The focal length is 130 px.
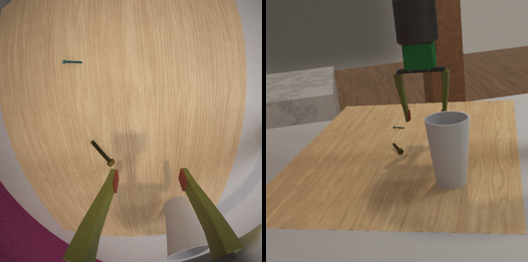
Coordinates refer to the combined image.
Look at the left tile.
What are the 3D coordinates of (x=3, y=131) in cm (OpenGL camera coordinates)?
(-25.4, -0.2, -18.2)

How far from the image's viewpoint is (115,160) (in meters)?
0.188

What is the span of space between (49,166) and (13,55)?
20.0 cm

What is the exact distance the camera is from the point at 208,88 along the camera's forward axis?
146 millimetres

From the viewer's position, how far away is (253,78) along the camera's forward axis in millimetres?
133

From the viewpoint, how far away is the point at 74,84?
0.497 ft

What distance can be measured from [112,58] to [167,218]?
252 millimetres

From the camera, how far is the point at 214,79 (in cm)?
14.1

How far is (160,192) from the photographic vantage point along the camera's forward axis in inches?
8.32

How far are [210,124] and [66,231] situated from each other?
47.0 centimetres

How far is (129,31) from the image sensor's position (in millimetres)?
127

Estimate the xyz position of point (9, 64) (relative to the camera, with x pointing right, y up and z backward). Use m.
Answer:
(-0.204, 0.109, -0.137)

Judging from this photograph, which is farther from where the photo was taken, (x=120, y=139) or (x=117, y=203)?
(x=117, y=203)

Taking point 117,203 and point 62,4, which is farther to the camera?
point 117,203

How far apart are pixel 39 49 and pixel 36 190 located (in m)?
0.282

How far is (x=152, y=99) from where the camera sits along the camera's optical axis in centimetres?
15.6

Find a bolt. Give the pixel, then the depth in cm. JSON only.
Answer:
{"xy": [101, 151], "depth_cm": 17.6}

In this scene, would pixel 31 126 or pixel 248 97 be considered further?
pixel 31 126

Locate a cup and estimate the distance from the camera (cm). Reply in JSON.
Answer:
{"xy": [183, 230], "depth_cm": 14.4}
